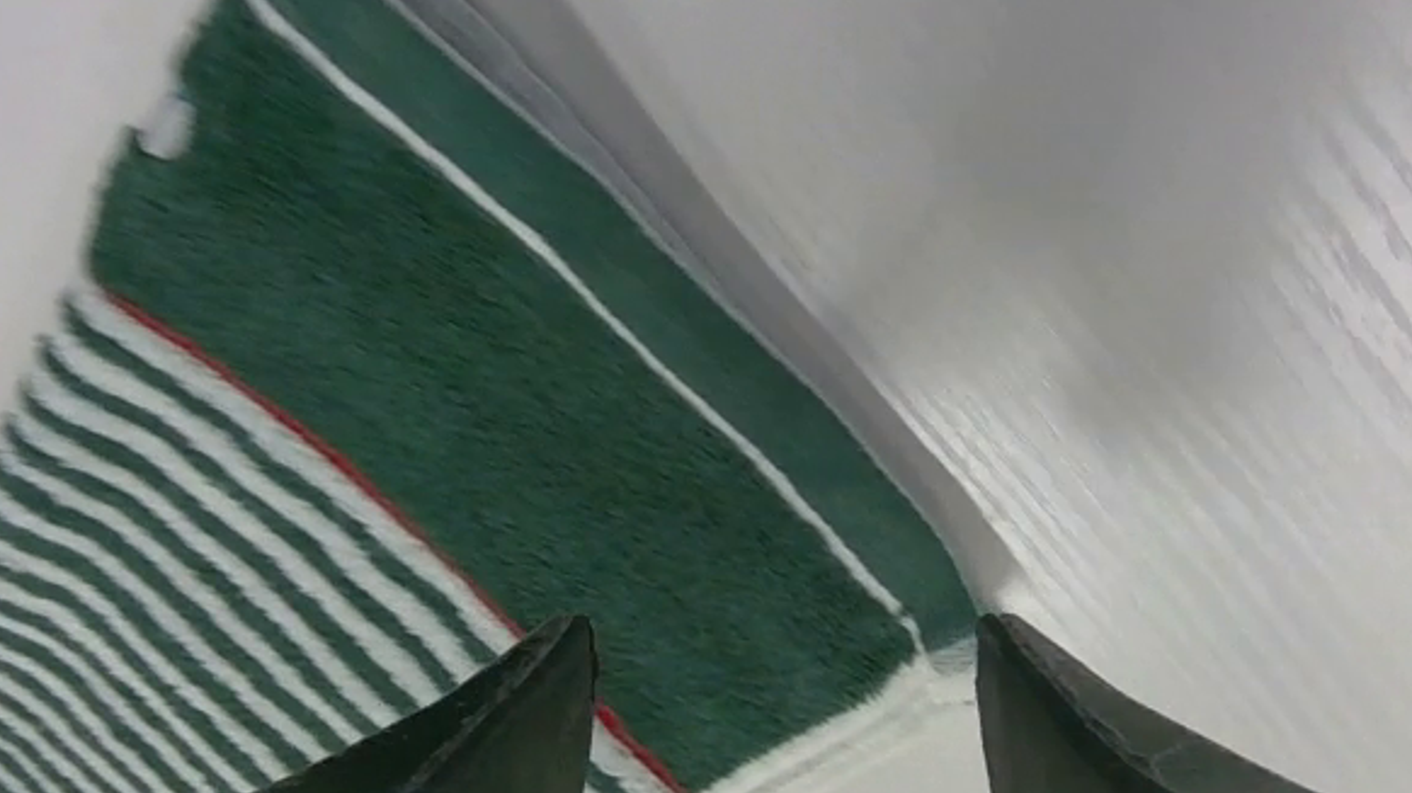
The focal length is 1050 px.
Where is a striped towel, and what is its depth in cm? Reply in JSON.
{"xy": [401, 425], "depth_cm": 21.2}
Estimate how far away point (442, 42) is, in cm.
17.5
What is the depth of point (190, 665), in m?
0.281
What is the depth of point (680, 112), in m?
0.170
